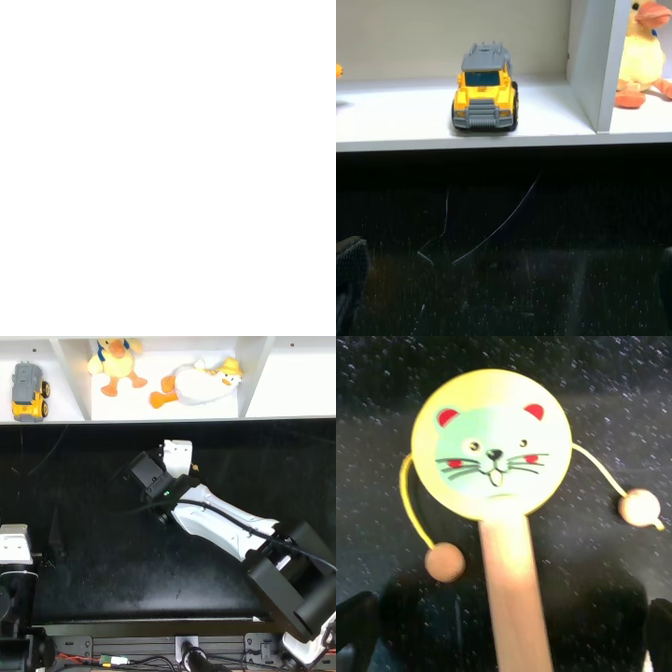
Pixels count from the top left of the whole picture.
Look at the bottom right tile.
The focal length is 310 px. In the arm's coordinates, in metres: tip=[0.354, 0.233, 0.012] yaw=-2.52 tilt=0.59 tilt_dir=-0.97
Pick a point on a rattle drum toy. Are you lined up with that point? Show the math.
Rattle drum toy: at (492, 446)
Going straight down, the gripper lands at: (513, 600)
Error right in the image ≈ -0.007 m
Error up in the image ≈ 0.047 m
Image right, in the arm's axes = (cos(yaw), sin(yaw)) = (cos(-2.52), sin(-2.52)) = (-0.813, -0.582)
Image up, in the arm's axes = (-sin(yaw), cos(yaw)) = (0.582, -0.813)
Move = error right · image right + error up · image up = -0.007 · (-0.813, -0.582) + 0.047 · (0.582, -0.813) = (0.033, -0.034) m
Target = tip + move = (0.354, 0.233) + (0.033, -0.034) = (0.387, 0.199) m
Distance to move = √(0.033² + (-0.034)²) = 0.047 m
Lined up (within 0.02 m)? 0.047 ≥ 0.02, so no
